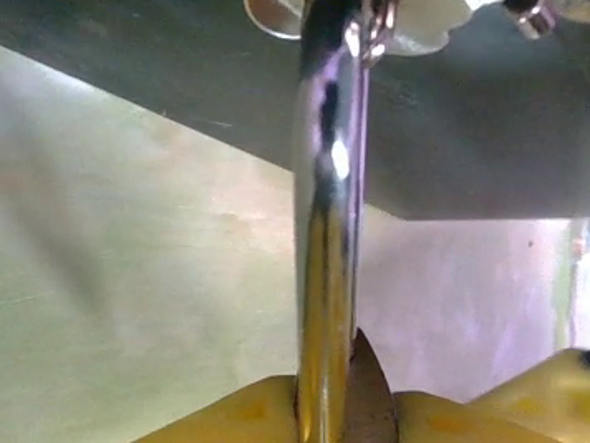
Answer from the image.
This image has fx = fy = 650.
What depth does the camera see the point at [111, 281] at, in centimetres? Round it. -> 11 centimetres
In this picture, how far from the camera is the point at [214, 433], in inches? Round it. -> 3 inches
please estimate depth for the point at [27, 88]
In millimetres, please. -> 94 millimetres
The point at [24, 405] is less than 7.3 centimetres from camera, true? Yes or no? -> no
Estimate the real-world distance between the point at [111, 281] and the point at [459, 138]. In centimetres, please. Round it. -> 6 centimetres
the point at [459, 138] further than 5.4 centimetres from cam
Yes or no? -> yes
